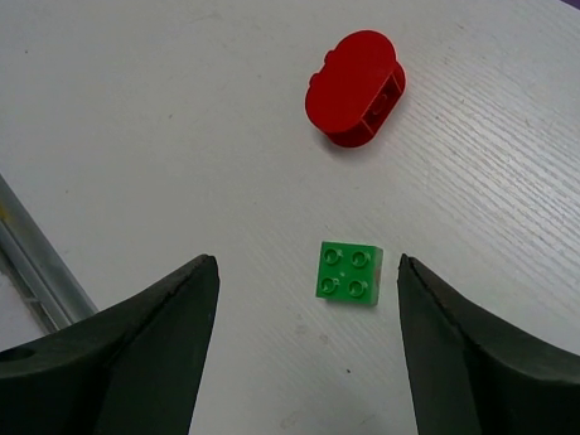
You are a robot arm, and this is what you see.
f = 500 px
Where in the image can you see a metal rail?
(0,231)
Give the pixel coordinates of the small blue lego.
I can't tell, because I don't see any small blue lego.
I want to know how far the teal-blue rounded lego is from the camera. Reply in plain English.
I don't see the teal-blue rounded lego anywhere in the frame.
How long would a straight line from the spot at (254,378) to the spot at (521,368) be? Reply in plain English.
distance from the spot at (254,378) to the spot at (521,368) is roughly 25.4 centimetres
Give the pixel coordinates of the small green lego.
(349,271)
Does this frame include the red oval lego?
yep
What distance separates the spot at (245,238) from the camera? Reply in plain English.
The estimated depth of the spot at (245,238) from the camera is 32.0 centimetres.
